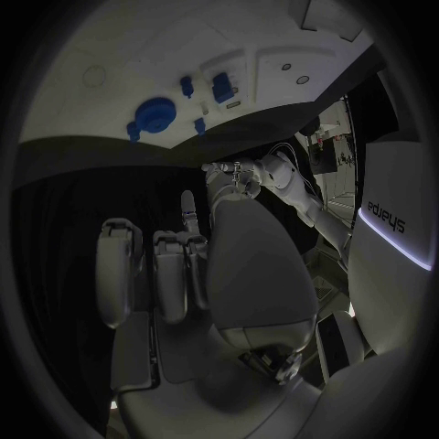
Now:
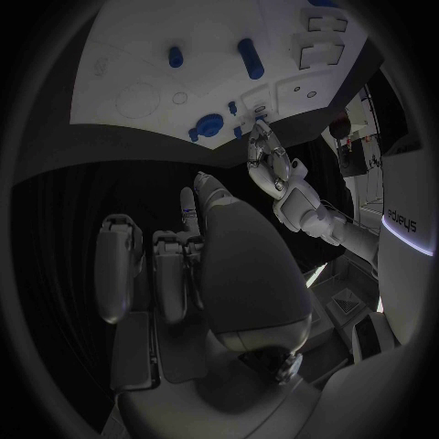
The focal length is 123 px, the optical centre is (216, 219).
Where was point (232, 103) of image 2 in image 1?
[187, 80]
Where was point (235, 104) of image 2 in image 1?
[191, 81]
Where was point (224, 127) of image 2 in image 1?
[177, 119]
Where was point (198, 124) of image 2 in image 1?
[137, 115]
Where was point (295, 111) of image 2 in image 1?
[277, 101]
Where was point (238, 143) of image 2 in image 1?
[200, 139]
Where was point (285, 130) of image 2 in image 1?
[262, 125]
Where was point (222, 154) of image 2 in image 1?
[184, 152]
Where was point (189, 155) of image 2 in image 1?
[140, 157]
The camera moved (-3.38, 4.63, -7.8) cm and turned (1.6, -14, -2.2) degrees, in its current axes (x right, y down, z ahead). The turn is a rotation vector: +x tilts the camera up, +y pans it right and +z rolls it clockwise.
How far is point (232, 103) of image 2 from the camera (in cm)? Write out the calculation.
Same point in image 1: (187, 80)
Lens distortion: too large to triangulate
Depth by eye ≈ 19.4 cm
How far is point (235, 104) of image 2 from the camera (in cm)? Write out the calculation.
Same point in image 1: (191, 81)
Lens distortion: too large to triangulate
Depth by eye ≈ 20.4 cm
